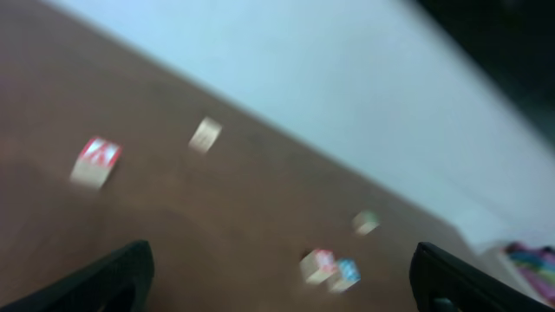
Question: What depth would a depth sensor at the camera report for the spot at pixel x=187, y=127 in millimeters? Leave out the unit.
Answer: 456

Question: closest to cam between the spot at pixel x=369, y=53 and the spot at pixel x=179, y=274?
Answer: spot at pixel x=179, y=274

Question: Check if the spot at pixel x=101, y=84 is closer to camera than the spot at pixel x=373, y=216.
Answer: yes

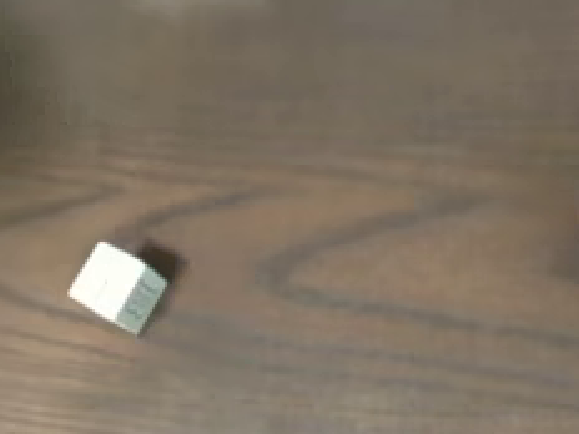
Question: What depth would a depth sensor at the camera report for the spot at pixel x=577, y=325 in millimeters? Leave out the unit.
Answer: 344

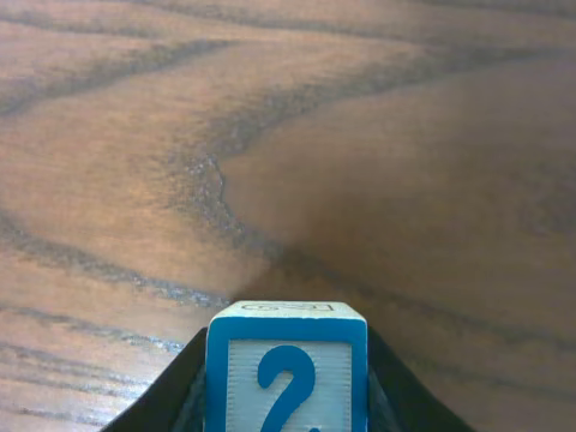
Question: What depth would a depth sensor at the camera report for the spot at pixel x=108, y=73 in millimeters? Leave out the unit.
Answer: 115

